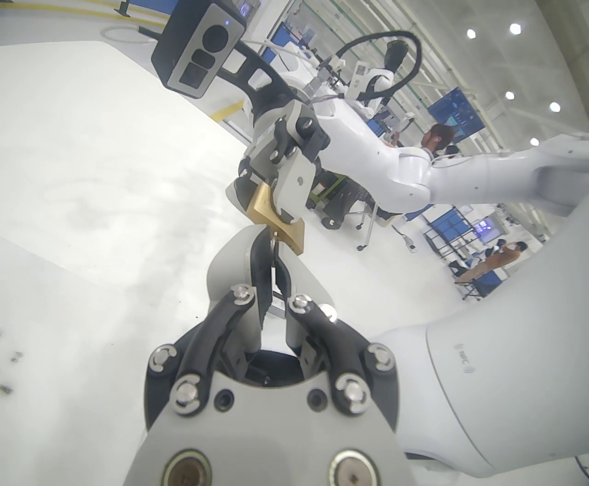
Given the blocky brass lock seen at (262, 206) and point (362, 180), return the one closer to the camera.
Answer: The blocky brass lock seen at (262, 206)
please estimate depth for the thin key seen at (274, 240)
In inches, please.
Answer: About 5.4 in
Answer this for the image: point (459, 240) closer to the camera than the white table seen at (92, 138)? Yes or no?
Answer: No
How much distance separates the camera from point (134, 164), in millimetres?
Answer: About 351 mm
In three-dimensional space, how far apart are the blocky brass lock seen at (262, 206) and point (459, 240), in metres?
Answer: About 6.142 m
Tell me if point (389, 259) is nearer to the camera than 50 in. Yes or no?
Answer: No
